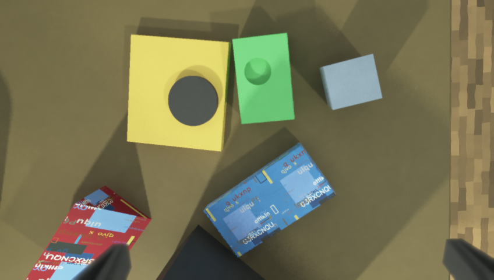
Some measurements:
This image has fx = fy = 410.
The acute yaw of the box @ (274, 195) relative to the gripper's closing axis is 35°.
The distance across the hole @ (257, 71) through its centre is 2.2 centimetres.
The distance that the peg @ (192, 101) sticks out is 0.6 centimetres.
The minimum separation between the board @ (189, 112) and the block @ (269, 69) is 0.6 centimetres.
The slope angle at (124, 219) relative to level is 45°.
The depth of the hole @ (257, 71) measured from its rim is 0.6 centimetres.
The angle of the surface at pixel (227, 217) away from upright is 90°.
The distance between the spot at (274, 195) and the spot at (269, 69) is 10.9 centimetres.
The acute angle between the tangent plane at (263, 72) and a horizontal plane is 0°.
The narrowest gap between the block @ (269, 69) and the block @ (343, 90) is 2.5 centimetres.
